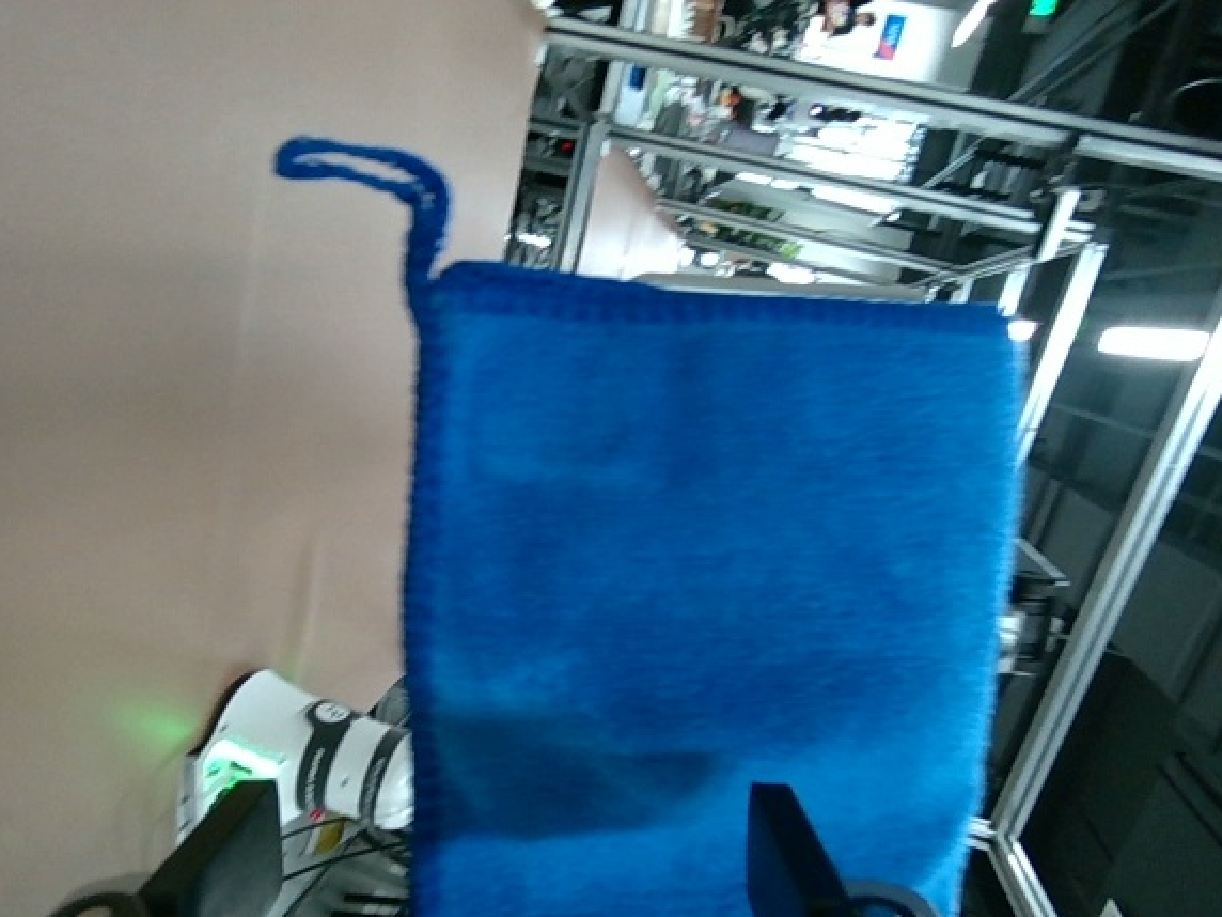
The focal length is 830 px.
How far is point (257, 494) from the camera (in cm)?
89.4
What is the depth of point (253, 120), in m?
0.715
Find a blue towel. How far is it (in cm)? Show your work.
Pixel: (710, 539)
Endpoints: (407, 580), (1013, 484)
Span in pixels = √((1013 − 407)² + (580 − 484)²) = 614 px
True span ≈ 12.9 cm
Distance = focal length × true span / span in pixels = 830 × 12.9 / 614 = 17.4 cm
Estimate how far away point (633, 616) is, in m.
0.162
